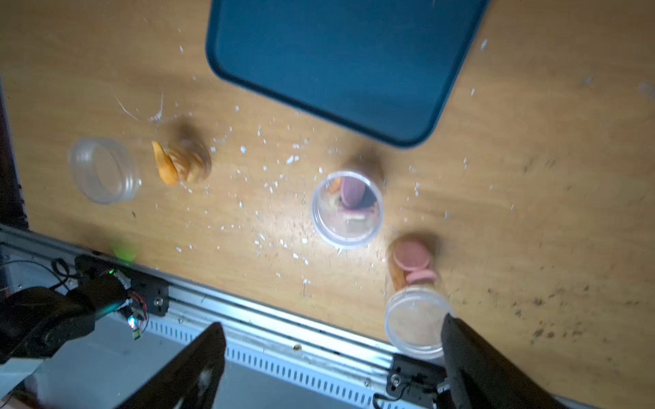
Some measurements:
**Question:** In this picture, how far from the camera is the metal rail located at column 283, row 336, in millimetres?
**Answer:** About 392 mm.

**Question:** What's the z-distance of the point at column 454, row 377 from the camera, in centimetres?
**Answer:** About 8.1 cm.

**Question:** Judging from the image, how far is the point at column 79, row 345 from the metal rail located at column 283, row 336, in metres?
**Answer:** About 0.497 m.

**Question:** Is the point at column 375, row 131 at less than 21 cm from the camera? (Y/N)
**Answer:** N.

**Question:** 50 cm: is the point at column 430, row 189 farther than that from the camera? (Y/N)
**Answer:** N.

